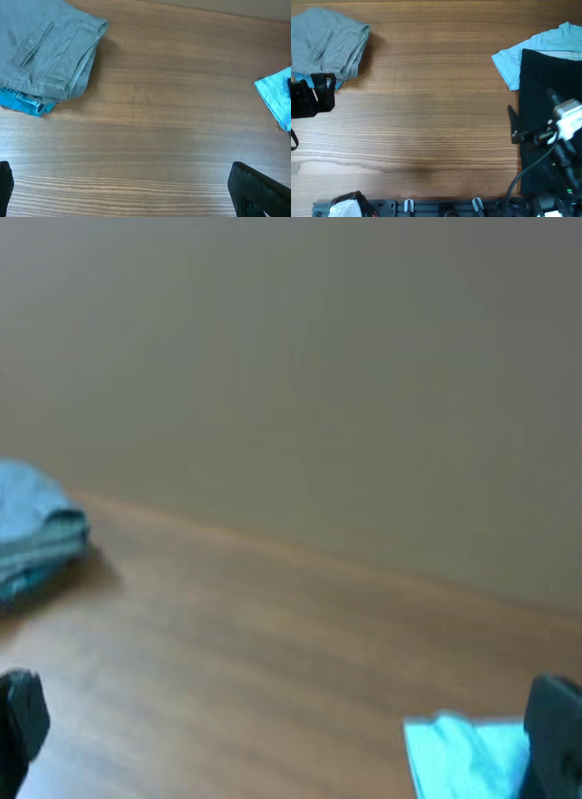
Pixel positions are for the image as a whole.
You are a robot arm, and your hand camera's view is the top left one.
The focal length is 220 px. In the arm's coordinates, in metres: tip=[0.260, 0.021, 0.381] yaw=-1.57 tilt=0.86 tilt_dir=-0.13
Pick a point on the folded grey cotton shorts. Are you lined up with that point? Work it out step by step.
Folded grey cotton shorts: at (29, 51)
Going straight down, the gripper lands at: (91, 183)
Error right in the picture: about -0.147 m
Error up in the picture: about 0.250 m
Picture right, in the arm's axes = (cos(yaw), sin(yaw)) = (cos(-1.57), sin(-1.57)) = (0.001, -1.000)
Picture up, in the arm's axes = (-sin(yaw), cos(yaw)) = (1.000, 0.001)
Move = error right * picture right + error up * picture up = -0.147 * (0.001, -1.000) + 0.250 * (1.000, 0.001) = (0.250, 0.147) m
New position = tip + move = (0.260, 0.021) + (0.250, 0.147) = (0.510, 0.168) m
Length of the move = sqrt(0.250^2 + 0.147^2) = 0.290 m
Lined up (within 0.02 m)? 0.290 >= 0.02, so no
